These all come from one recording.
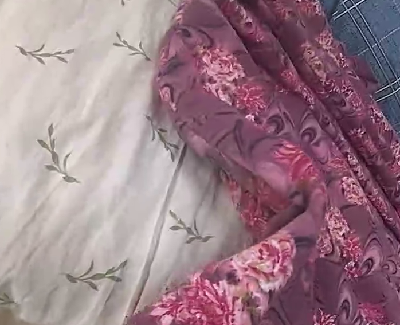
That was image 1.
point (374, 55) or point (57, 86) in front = Point (57, 86).
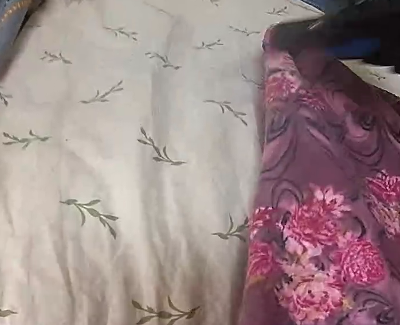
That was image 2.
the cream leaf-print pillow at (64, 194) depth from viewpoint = 16 centimetres.
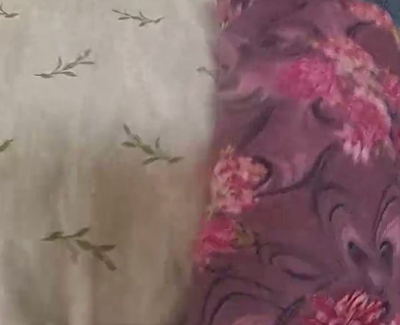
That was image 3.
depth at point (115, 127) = 14 centimetres.
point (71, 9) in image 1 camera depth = 18 centimetres.
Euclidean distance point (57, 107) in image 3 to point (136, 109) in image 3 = 3 centimetres.
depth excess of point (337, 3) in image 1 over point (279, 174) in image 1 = 32 centimetres.
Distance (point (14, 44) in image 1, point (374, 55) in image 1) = 52 centimetres.
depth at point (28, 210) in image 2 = 15 centimetres.
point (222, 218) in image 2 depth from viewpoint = 17 centimetres.
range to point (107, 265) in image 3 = 12 centimetres.
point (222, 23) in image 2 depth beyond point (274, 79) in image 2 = 8 centimetres.
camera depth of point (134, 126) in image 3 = 14 centimetres.
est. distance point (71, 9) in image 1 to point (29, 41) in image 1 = 4 centimetres.
